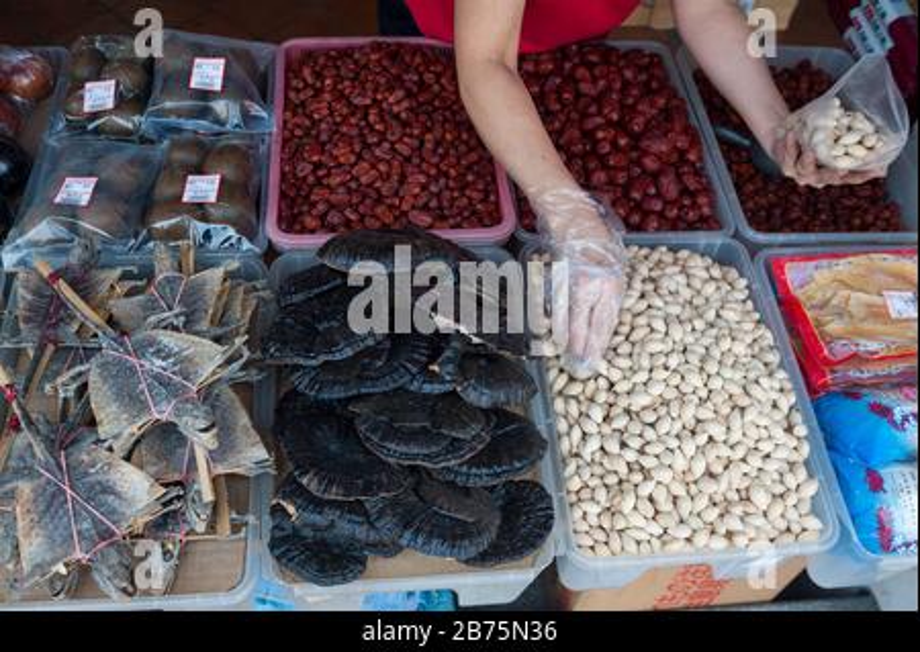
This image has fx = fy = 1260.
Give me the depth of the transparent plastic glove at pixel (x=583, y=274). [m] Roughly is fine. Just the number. 1.3
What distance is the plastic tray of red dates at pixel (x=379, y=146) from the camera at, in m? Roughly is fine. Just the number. 1.6
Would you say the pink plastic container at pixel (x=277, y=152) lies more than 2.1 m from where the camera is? No
